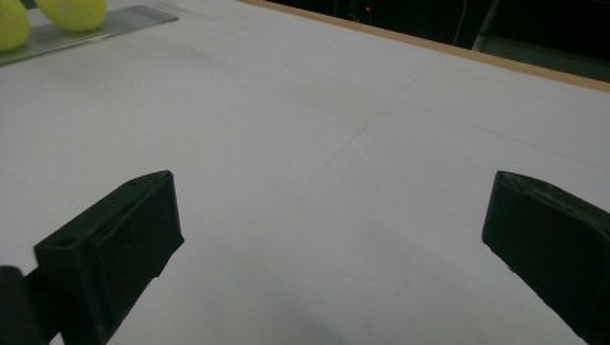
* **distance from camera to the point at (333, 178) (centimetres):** 20.0
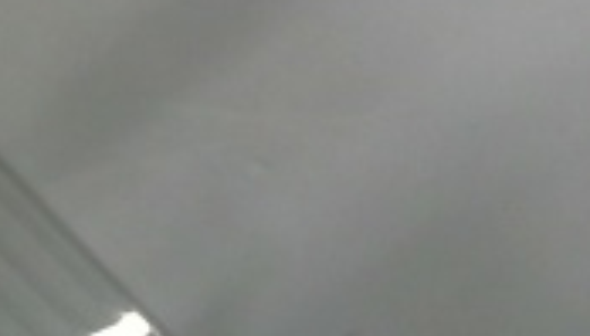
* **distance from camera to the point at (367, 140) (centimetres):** 19.6
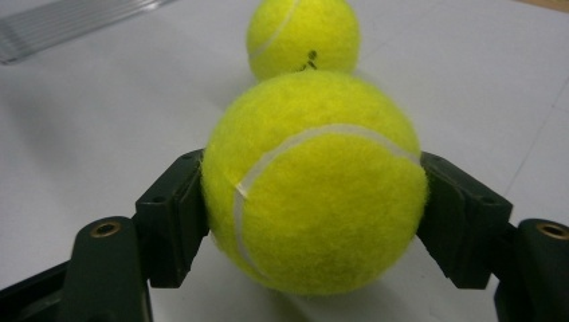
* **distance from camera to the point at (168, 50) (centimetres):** 23.7
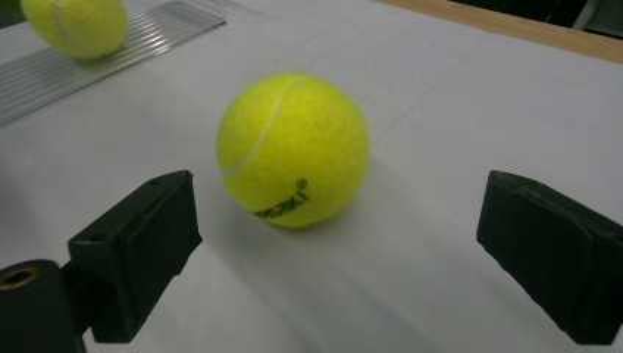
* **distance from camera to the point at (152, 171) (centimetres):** 18.4
